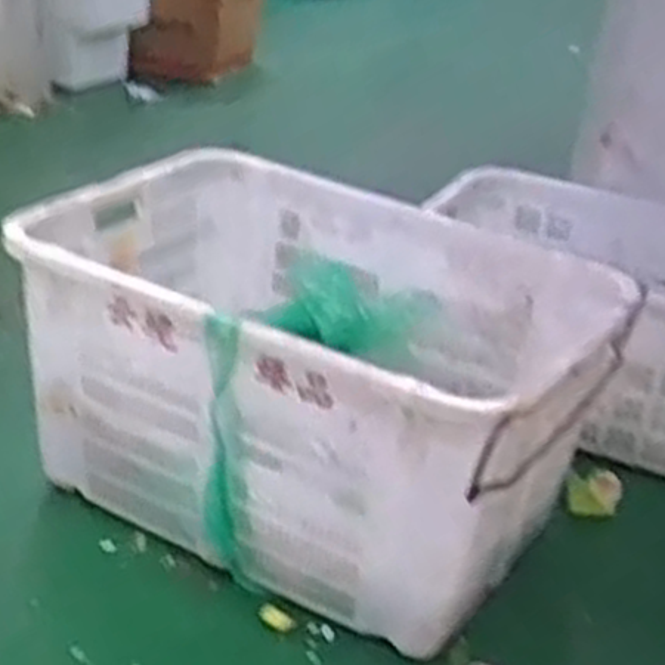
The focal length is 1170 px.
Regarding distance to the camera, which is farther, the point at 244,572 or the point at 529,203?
the point at 529,203

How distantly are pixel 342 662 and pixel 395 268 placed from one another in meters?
0.601

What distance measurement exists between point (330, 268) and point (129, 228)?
0.287 metres

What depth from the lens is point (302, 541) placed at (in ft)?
4.363

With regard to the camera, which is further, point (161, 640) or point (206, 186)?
point (206, 186)

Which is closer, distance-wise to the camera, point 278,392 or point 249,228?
point 278,392

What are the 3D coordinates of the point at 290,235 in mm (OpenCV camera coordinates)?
(-61, -139, 1695)

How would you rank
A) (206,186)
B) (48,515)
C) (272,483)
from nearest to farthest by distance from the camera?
(272,483) < (48,515) < (206,186)

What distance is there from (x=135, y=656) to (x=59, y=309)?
412 millimetres

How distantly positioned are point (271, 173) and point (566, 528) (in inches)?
25.93

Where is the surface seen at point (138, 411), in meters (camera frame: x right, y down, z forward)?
(-0.232, 0.095, 1.397)

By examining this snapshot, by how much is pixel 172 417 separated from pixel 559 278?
0.528 metres

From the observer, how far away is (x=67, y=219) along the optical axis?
1484mm

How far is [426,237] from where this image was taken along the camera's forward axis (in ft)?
5.319

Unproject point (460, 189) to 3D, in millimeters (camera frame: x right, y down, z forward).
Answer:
(218, -243, 2019)

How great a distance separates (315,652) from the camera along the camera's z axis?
1320 mm

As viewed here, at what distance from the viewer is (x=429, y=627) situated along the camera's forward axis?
129.0 centimetres

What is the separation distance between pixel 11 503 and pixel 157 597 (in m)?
0.283

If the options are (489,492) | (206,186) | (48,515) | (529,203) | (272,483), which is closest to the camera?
(489,492)

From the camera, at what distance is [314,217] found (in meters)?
1.670

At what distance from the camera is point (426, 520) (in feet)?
4.022

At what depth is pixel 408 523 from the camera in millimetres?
1242

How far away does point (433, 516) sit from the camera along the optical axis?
1.218m
